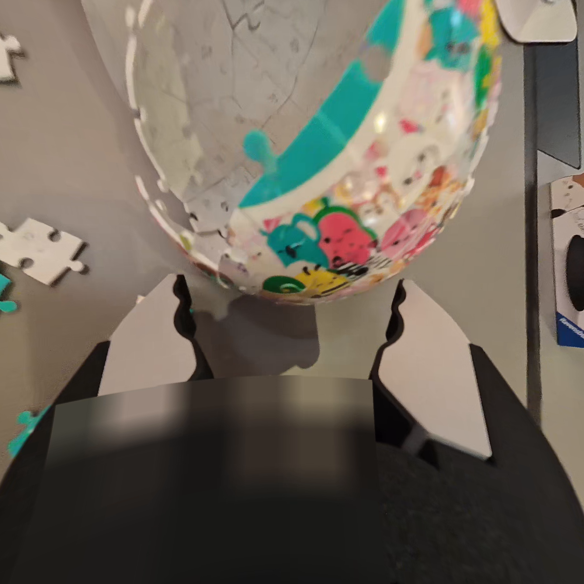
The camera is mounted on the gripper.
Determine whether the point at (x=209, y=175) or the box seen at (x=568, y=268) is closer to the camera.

The point at (x=209, y=175).

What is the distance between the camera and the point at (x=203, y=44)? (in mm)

About 79 millimeters.

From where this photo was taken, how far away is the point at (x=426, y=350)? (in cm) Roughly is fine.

About 8 centimeters.

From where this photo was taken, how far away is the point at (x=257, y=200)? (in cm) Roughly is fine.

About 6 centimeters.

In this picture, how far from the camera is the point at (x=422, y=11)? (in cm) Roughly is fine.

About 5 centimeters.

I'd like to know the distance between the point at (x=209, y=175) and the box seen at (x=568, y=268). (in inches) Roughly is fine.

About 15 inches.

